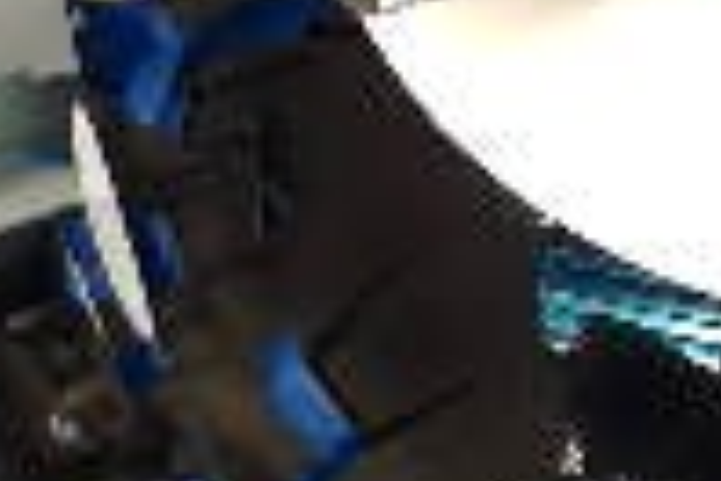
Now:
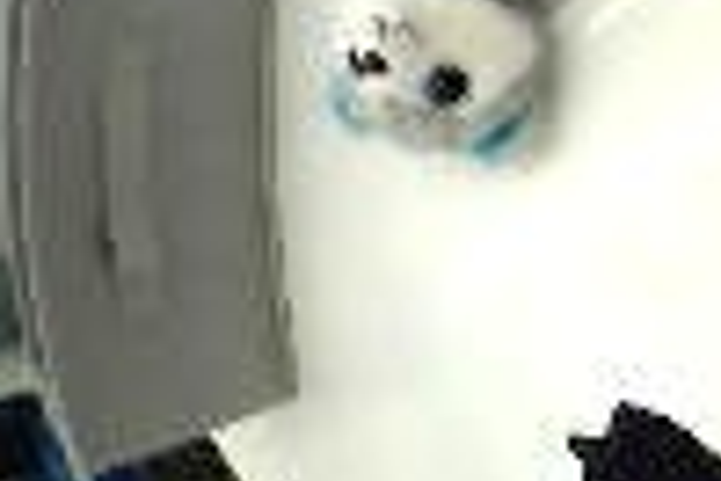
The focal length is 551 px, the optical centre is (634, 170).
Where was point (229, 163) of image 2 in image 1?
out of view
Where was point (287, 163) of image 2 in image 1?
out of view
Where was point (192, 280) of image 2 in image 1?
out of view
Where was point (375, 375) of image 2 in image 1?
out of view
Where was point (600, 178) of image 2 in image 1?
out of view
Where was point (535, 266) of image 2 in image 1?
out of view
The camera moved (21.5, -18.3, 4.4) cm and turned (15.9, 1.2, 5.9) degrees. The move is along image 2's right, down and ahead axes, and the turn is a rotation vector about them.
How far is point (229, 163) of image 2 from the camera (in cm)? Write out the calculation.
In image 1: out of view, so can't triangulate
Estimated depth ≈ 29.4 cm
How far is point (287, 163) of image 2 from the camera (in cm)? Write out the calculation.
In image 1: out of view, so can't triangulate
Estimated depth ≈ 32.0 cm
